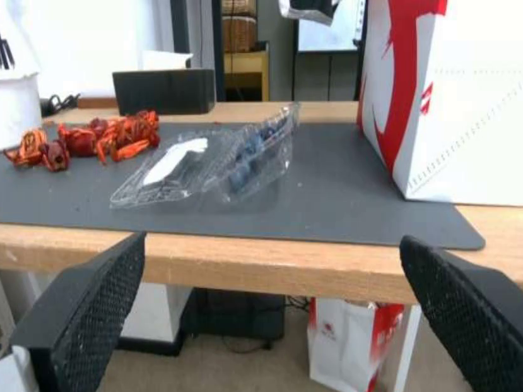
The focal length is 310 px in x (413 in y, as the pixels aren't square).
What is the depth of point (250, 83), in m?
2.496
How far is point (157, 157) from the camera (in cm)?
45.1
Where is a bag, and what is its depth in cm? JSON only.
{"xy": [351, 335], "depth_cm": 100.6}
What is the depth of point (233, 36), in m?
2.213
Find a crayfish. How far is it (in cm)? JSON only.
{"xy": [123, 137], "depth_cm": 51.2}
